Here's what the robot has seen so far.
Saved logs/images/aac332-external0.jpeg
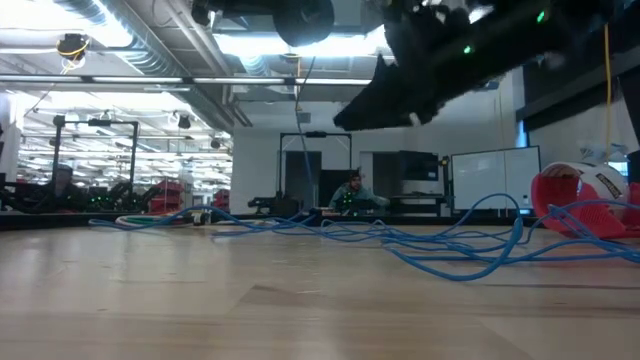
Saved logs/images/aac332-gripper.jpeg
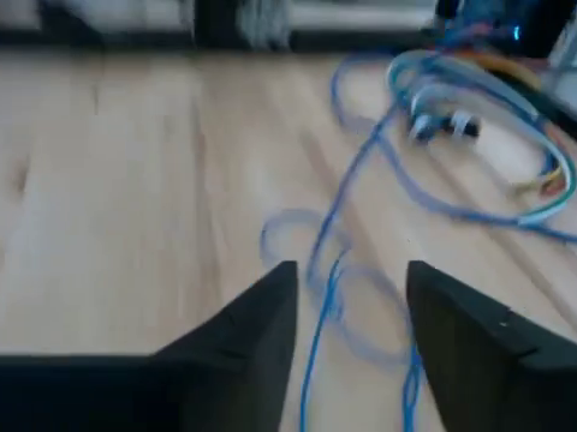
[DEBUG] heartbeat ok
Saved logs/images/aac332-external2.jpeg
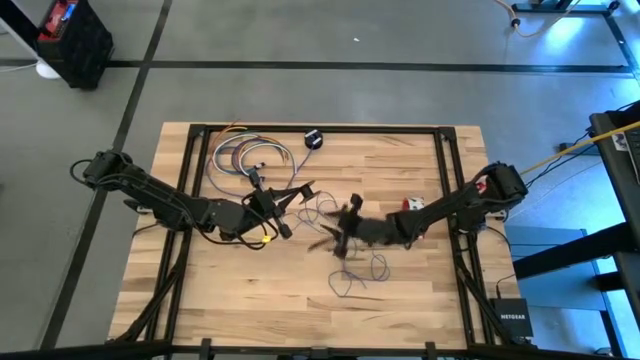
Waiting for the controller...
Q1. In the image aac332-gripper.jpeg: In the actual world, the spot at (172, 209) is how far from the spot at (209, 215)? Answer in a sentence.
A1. My estimate is 2.8cm.

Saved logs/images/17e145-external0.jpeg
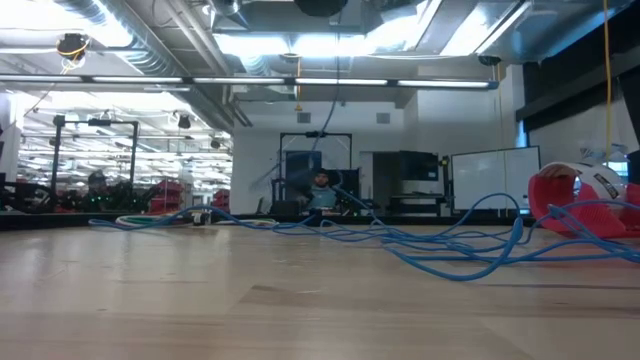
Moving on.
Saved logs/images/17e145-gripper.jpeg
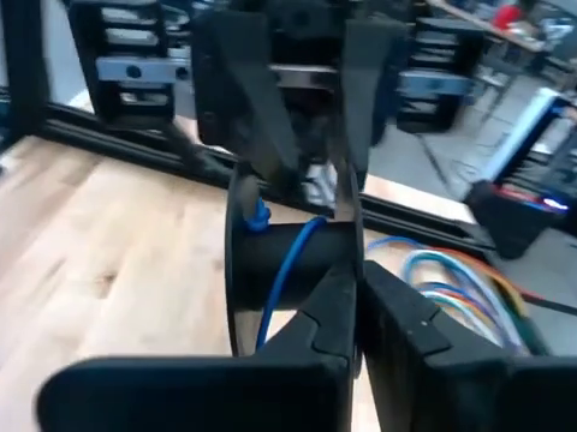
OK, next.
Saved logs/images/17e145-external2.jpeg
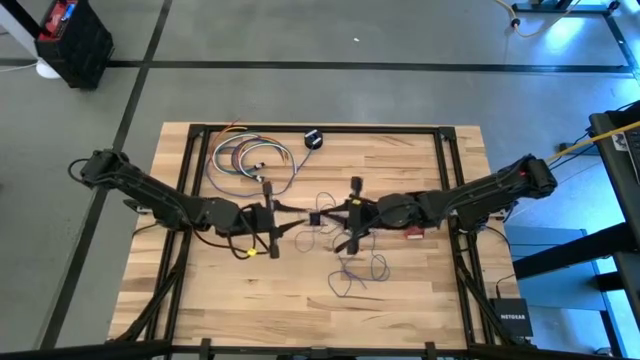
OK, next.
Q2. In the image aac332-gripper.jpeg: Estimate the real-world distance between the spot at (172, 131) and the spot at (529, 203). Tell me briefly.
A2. Somewhere around 33.1cm.

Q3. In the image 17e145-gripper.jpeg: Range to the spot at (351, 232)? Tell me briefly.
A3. Maybe 11.6cm.

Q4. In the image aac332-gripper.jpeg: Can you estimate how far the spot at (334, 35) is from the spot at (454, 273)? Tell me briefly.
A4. About 39.8cm apart.

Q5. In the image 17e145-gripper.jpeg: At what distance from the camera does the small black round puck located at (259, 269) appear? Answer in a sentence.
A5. It's roughly 12.4cm from the lens.

